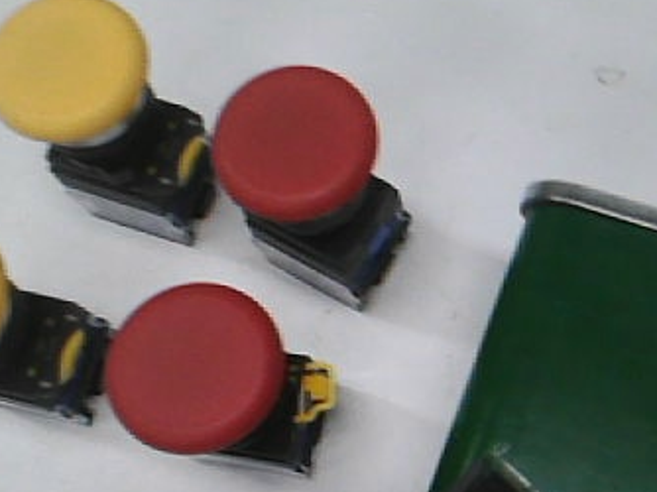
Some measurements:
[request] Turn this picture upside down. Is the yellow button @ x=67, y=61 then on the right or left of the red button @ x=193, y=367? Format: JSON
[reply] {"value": "right"}
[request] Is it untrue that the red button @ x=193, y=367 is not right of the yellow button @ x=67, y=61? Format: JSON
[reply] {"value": "yes"}
